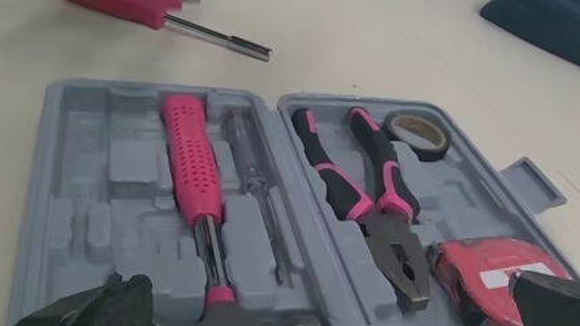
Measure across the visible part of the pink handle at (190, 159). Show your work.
Real size ≈ 2.1 cm
Opposite edges: (171, 163), (213, 156)
Apparent size = sqrt((213 - 171)^2 + (163 - 156)^2) = 43 px
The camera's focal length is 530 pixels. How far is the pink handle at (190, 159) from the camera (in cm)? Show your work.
Depth = focal length * real size / apparent size = 530 * 2.1 / 43 = 25.9 cm
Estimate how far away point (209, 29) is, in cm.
40.1
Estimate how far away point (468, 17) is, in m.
0.59
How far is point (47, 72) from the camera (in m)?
0.32
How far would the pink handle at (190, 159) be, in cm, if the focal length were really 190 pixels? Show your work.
Depth = focal length * real size / apparent size = 190 * 2.1 / 43 = 9.3 cm
